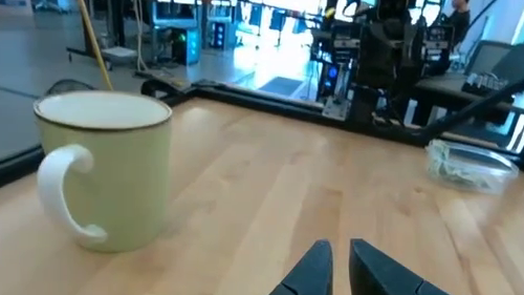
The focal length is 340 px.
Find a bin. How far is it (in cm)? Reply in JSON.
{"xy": [473, 165], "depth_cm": 58.8}
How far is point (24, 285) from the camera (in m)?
0.259
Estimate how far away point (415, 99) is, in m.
1.216
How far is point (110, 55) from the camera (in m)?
4.635
